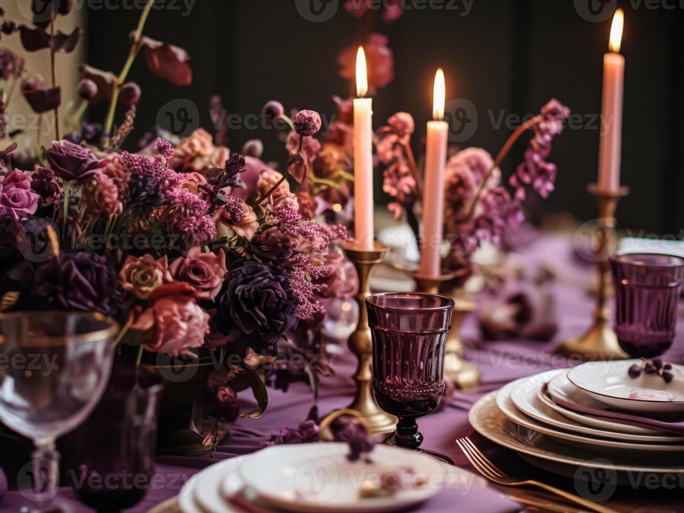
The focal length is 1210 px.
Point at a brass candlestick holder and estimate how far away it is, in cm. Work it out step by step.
Location: (365, 340)
Endpoints: (360, 245), (371, 434)
Size in the image = √((371 - 360)² + (434 - 245)²) = 189 px
Real size ≈ 21.0 cm
Depth = focal length · real size / size in the image = 1210 · 21.0 / 189 = 134.4 cm
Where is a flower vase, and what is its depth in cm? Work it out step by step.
Location: (186, 411)
Endpoints: (183, 364), (189, 454)
Size in the image = √((189 - 183)² + (454 - 364)²) = 90 px
Real size ≈ 9.2 cm
Depth = focal length · real size / size in the image = 1210 · 9.2 / 90 = 123.7 cm
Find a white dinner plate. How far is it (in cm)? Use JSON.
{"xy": [581, 438], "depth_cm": 117.0}
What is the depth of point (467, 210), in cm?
156.6
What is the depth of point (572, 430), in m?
1.188
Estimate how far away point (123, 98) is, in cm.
147.0
